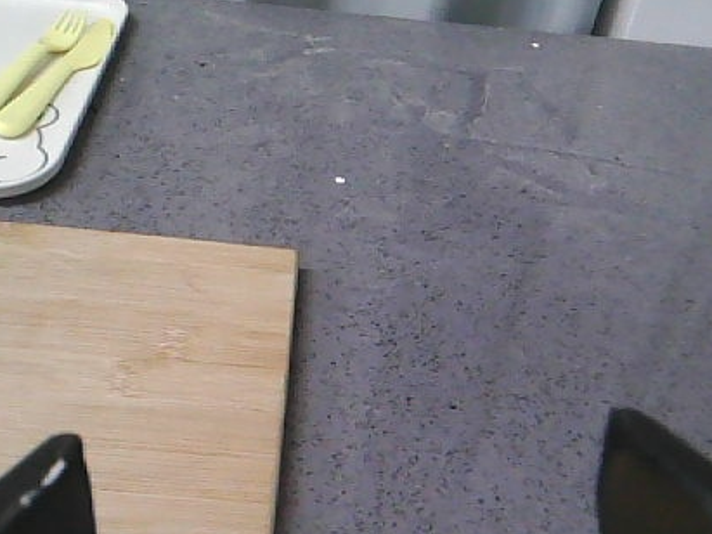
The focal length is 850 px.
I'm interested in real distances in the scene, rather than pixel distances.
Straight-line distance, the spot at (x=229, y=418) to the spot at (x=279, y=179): 202 mm.
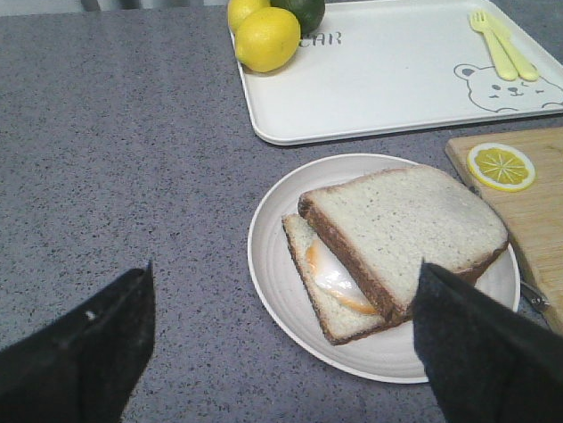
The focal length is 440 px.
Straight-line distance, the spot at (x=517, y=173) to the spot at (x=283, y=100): 242 mm.
